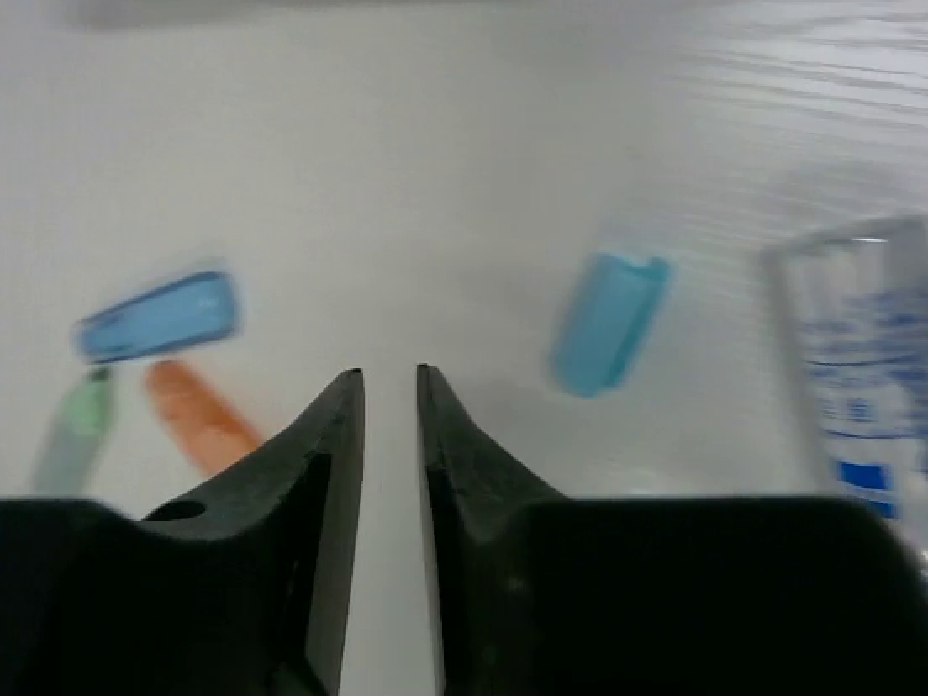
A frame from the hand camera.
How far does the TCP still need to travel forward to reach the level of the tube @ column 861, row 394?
1.2 centimeters.
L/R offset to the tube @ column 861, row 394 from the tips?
Right: 12.6 centimeters.
